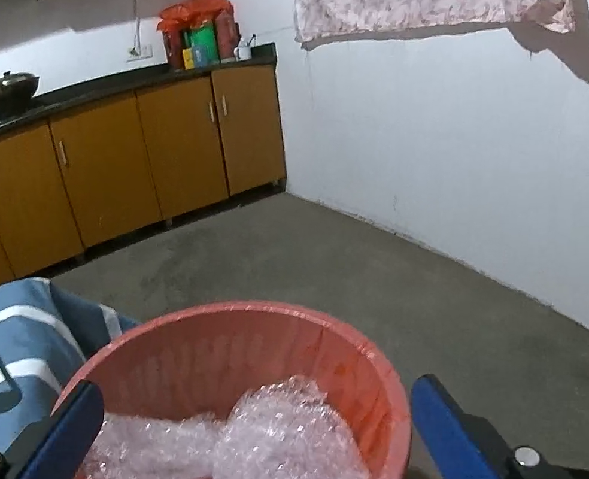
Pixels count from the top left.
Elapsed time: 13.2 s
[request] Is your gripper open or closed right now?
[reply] It is open.
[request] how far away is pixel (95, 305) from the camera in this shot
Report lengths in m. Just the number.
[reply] 0.59
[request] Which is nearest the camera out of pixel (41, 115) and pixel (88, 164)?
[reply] pixel (41, 115)
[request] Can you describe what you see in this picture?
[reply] A reddish tub holding crinkly clear plastic sits in front of you in a room with a grey floor, brown cabinets under a dark countertop, and white walls.
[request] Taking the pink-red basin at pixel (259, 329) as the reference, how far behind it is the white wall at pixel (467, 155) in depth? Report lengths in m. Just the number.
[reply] 0.78
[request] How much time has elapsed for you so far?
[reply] 13.2 seconds have elapsed.
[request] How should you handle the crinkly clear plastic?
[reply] Grip it gently and lift slowly.
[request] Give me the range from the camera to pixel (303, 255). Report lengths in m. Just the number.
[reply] 1.46
